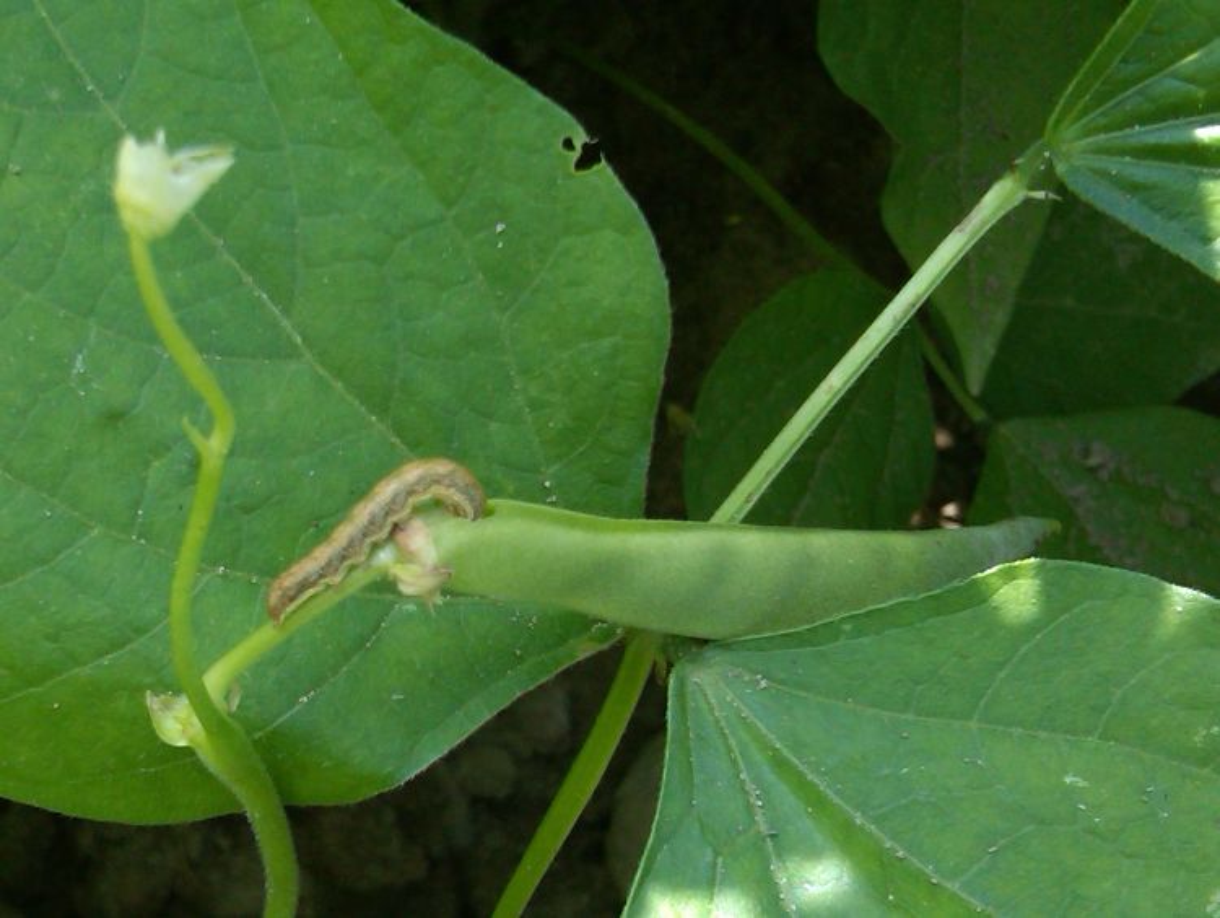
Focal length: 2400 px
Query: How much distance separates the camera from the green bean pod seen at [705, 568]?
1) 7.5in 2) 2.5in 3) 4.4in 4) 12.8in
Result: 4) 12.8in
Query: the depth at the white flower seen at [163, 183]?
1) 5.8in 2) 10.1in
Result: 2) 10.1in
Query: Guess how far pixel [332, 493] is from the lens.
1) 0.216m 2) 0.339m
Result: 2) 0.339m
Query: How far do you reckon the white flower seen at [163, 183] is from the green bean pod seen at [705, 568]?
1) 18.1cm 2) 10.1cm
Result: 2) 10.1cm
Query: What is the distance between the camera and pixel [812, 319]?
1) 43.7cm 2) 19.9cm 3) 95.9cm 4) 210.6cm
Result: 1) 43.7cm
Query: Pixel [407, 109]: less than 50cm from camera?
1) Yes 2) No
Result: 1) Yes
